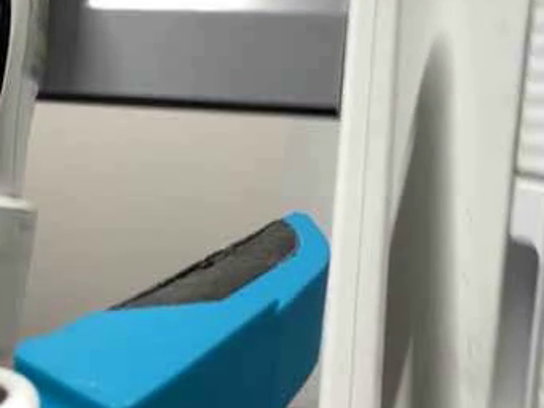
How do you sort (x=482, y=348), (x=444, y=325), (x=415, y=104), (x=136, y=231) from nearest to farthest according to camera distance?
(x=482, y=348)
(x=444, y=325)
(x=415, y=104)
(x=136, y=231)

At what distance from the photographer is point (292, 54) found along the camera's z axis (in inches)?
10.55

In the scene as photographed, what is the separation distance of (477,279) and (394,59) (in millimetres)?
83

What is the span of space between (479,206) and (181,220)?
0.758m

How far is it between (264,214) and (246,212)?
0.024 metres

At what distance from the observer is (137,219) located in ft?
3.240

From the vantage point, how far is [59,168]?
0.995 meters

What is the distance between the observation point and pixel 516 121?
0.748 feet

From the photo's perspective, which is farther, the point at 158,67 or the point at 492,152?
the point at 158,67

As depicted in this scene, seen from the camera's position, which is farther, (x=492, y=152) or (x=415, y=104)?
(x=415, y=104)

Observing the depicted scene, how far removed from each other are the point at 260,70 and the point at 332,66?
0.090 feet

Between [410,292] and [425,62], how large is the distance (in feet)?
0.318

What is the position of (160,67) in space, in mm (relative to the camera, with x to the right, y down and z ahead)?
(-45, -55, 272)

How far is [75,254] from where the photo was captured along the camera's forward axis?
100.4 centimetres

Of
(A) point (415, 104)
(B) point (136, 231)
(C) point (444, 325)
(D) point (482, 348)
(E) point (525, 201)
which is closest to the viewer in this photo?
(E) point (525, 201)

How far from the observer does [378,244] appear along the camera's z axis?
0.813 ft

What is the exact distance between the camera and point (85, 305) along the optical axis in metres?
1.009

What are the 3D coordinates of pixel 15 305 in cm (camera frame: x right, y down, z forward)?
(-9.4, 3.7, 25.3)

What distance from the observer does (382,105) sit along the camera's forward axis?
25.6cm

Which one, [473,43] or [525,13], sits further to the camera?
[473,43]

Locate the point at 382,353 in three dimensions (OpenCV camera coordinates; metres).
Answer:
(0.036, 0.049, 0.243)

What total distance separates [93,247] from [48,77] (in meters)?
0.752

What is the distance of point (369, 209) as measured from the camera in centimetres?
25.0
